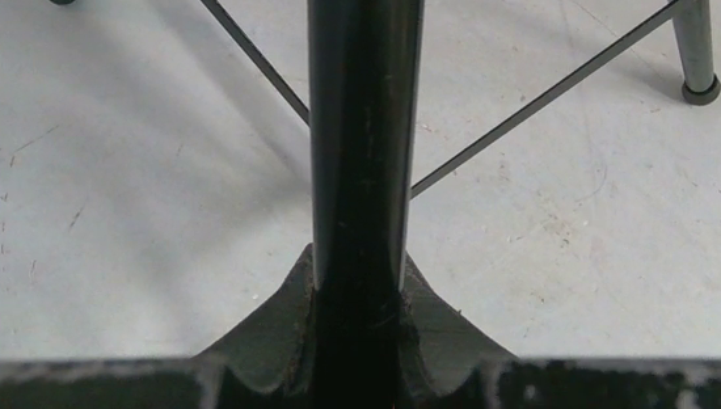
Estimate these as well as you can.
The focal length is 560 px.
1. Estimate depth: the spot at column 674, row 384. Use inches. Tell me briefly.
From the lens, the spot at column 674, row 384 is about 1.3 inches away.
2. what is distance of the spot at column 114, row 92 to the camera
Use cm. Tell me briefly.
Looking through the camera, the spot at column 114, row 92 is about 30.0 centimetres away.
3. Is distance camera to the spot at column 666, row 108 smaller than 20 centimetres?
no
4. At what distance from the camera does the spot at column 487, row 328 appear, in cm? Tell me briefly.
The spot at column 487, row 328 is at a depth of 26.5 centimetres.
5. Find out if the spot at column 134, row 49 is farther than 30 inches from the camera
no
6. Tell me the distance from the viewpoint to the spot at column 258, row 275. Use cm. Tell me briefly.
The distance between the lens and the spot at column 258, row 275 is 27.0 centimetres.
